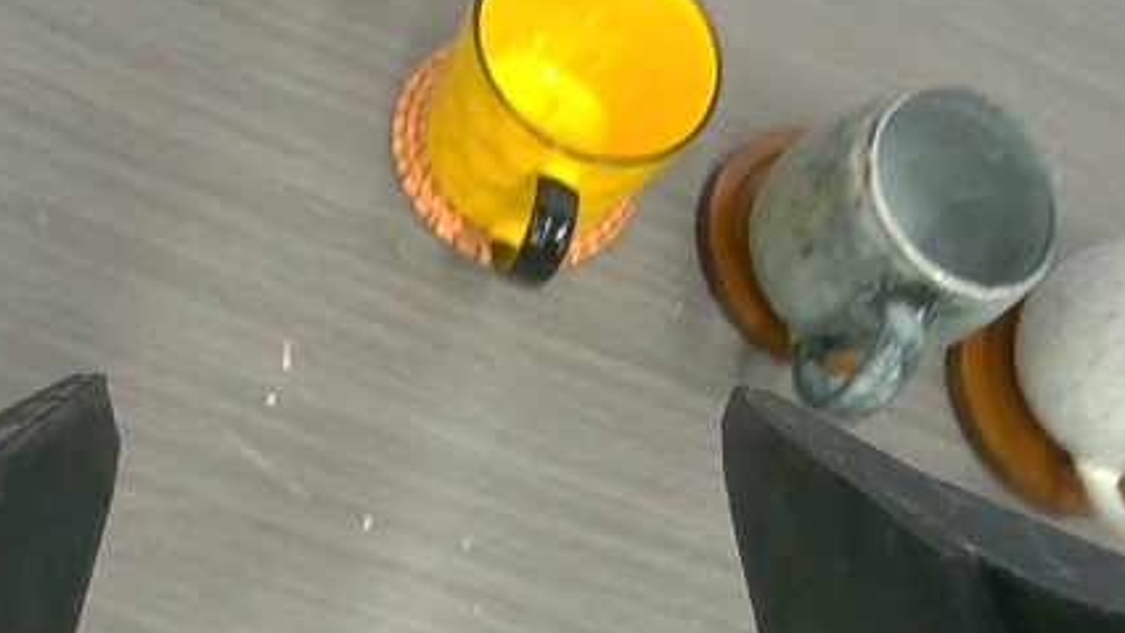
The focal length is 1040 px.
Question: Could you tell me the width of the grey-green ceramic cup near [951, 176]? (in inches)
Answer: 4.2

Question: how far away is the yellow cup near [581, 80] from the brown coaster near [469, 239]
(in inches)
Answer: 3.2

